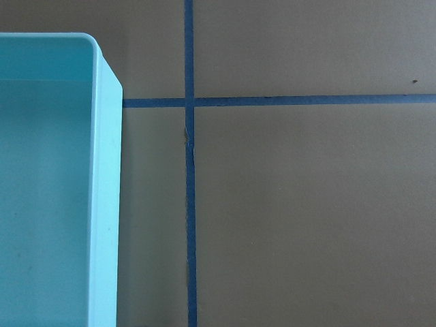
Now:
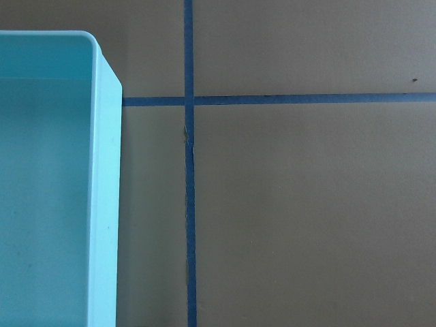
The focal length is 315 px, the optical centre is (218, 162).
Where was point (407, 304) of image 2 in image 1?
[407, 305]
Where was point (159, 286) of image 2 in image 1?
[160, 287]
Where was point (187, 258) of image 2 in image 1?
[188, 259]
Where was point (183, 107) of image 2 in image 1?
[184, 108]
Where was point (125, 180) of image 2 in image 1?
[126, 181]
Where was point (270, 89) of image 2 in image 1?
[271, 90]
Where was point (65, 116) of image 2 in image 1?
[65, 117]
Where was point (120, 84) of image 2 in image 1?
[121, 86]
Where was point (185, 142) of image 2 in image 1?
[186, 143]
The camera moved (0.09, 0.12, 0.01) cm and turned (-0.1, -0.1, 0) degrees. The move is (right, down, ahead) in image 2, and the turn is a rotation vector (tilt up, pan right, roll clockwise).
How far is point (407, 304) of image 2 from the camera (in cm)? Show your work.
In image 1: (407, 305)
Lens distortion: small
Corrected for the turn = (407, 305) rotated by (0.1, 0.1, 0) degrees = (408, 304)
Parallax in x = 408 - 407 = 1 px, too small to triangulate
Estimated depth: about 36.1 cm
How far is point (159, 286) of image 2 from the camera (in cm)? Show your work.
In image 1: (160, 287)
Lens distortion: small
Corrected for the turn = (160, 287) rotated by (0.1, 0.1, 0) degrees = (161, 286)
Parallax in x = 161 - 159 = 2 px, too small to triangulate
Estimated depth: about 35.6 cm
